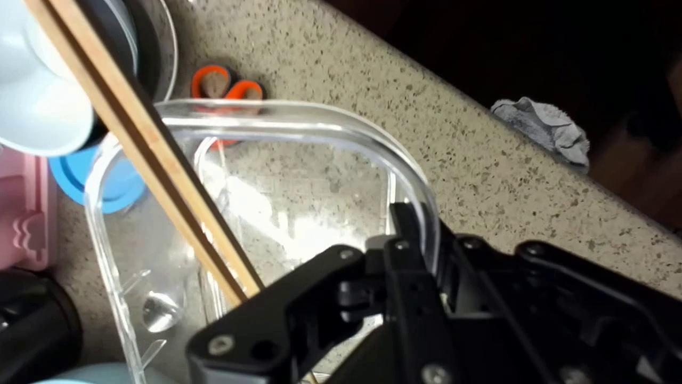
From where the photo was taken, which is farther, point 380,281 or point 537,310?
point 380,281

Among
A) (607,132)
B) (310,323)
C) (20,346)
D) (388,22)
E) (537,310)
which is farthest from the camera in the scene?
(607,132)

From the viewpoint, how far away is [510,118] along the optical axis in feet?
1.395

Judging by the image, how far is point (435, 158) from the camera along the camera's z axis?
35.6cm

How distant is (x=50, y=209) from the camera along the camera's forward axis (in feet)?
1.373

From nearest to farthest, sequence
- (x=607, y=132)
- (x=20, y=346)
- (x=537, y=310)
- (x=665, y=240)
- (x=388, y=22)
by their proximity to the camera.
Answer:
(x=537, y=310) < (x=665, y=240) < (x=20, y=346) < (x=388, y=22) < (x=607, y=132)

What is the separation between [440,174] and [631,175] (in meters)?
1.024

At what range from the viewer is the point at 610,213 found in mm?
342

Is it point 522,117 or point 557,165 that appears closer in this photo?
point 557,165

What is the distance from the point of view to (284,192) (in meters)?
0.384

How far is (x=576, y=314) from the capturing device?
0.111m

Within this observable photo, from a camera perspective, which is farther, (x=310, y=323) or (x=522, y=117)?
(x=522, y=117)

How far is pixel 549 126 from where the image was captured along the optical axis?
0.423 metres

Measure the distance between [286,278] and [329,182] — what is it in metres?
0.268

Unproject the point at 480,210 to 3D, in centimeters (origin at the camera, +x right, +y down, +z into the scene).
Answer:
(12.6, 1.6, 35.8)

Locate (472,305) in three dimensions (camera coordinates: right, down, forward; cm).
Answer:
(3.6, 3.2, 11.0)

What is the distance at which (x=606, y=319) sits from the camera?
0.102 metres

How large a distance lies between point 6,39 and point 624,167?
1.313m

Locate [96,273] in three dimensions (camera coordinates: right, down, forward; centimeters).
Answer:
(-27.7, 9.0, 43.8)

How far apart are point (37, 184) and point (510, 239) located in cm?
47.5

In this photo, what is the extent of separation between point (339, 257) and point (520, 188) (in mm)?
282

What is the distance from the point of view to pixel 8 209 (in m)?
0.390

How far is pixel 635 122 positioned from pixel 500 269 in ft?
4.064
